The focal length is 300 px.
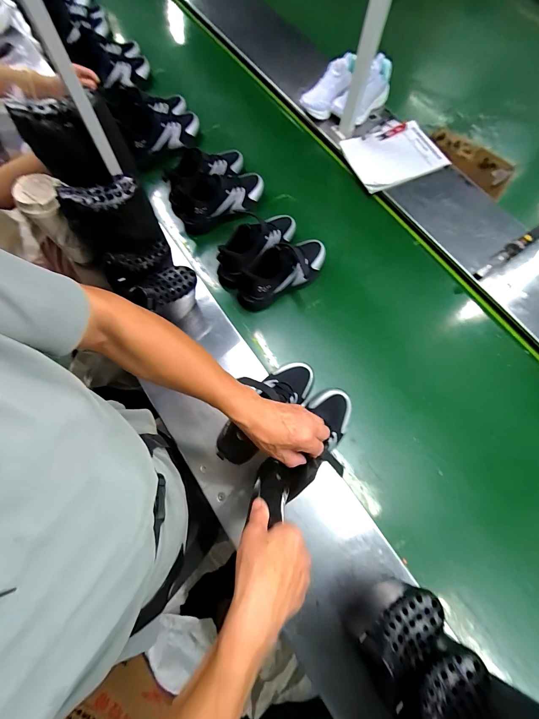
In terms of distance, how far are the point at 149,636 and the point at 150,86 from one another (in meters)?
1.734

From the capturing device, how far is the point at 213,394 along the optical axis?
38.3 centimetres

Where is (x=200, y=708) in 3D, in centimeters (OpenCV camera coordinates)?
(-5.3, 27.2, 23.3)

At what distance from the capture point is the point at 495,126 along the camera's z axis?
1.822 metres

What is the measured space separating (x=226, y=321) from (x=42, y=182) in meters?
0.426

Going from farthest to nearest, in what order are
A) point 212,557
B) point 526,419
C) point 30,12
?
1. point 212,557
2. point 526,419
3. point 30,12

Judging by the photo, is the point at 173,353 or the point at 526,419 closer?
the point at 173,353

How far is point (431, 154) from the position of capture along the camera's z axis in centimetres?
86.6

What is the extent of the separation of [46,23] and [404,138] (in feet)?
2.897

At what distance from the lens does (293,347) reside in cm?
76.1

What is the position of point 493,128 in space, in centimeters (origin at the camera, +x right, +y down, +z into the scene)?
(137.6, -142.0, 183.4)

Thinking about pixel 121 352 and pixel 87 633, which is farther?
pixel 121 352

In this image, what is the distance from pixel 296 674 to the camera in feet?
3.017

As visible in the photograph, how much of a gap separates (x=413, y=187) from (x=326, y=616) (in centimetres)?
101.9

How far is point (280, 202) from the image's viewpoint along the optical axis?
84.3cm

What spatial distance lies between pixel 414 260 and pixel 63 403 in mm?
816

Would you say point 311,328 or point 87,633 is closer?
point 87,633

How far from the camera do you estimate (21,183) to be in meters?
0.560

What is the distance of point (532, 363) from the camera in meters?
0.699

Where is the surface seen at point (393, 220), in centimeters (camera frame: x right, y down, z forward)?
(34.3, -38.6, 83.0)

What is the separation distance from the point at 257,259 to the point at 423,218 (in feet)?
1.593

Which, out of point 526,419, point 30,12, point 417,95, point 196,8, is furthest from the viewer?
point 417,95

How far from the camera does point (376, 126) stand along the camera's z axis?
0.903 m
